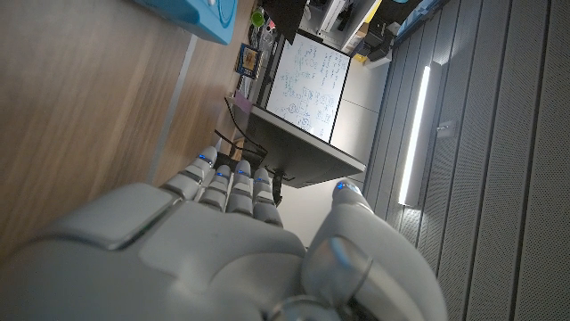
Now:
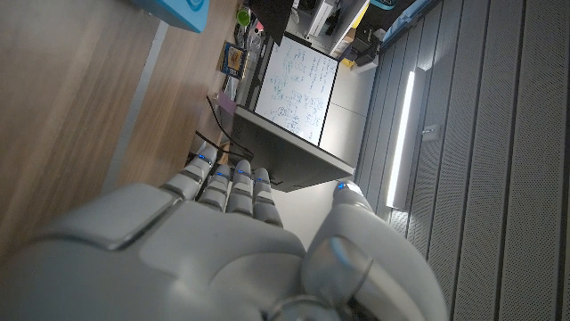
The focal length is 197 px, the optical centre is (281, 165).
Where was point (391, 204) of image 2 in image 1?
[403, 202]
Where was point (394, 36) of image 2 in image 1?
[408, 29]
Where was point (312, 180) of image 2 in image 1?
[323, 176]
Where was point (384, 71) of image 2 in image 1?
[398, 66]
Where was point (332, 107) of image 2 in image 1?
[344, 103]
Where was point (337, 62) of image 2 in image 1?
[350, 58]
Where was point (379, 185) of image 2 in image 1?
[392, 181]
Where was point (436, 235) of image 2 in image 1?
[450, 234]
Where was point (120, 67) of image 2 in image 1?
[162, 77]
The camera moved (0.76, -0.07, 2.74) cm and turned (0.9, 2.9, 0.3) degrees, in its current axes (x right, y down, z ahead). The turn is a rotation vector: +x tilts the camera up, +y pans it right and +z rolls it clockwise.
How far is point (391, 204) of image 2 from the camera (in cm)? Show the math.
In image 1: (403, 202)
Lens distortion: small
Without the rotation = (403, 202) rotated by (-0.9, -2.9, -0.3) degrees = (390, 203)
Parallax in x = 390 - 391 = -1 px, too small to triangulate
Depth ≈ 168.8 cm
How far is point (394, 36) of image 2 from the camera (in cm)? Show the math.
In image 1: (408, 29)
Lens distortion: small, but non-square pixels can throw off triangulation
Depth ≈ 245.6 cm
